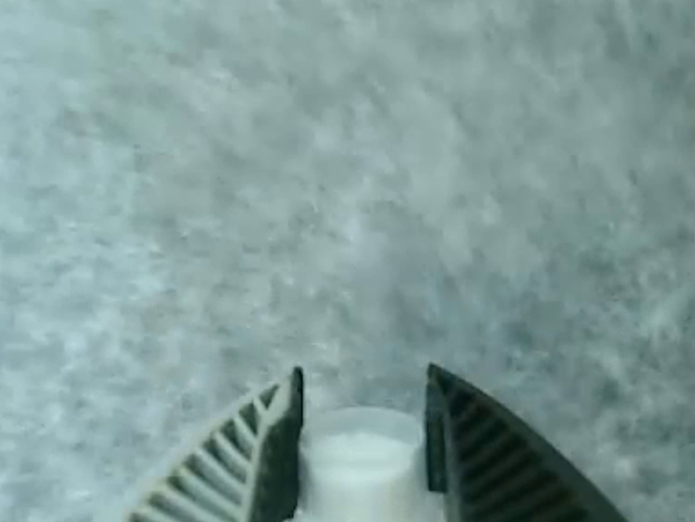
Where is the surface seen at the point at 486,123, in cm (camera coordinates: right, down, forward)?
(3.0, -2.9, 17.6)

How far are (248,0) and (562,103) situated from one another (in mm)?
70

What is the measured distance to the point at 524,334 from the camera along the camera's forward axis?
0.171 m

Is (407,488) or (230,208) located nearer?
(407,488)

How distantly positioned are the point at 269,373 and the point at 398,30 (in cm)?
7.8

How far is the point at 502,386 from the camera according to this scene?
0.170 m

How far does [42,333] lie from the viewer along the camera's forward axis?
17.5 cm

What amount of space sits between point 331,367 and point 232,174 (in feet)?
0.150

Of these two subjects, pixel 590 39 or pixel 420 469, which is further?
pixel 590 39

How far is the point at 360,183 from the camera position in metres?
0.176

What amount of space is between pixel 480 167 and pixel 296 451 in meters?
0.079

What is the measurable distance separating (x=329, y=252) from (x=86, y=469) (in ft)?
0.219

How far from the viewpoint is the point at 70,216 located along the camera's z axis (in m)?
0.177

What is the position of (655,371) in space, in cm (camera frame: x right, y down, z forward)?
(6.5, 2.3, 16.9)

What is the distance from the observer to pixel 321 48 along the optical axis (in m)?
0.179

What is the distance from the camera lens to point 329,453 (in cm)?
12.3

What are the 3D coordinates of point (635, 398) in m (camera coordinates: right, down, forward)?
(0.061, 0.029, 0.168)

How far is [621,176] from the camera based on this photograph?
0.174 m

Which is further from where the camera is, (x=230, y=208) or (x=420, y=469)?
(x=230, y=208)

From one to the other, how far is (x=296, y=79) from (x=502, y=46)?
0.147 ft

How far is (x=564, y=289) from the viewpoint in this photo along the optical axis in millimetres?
172
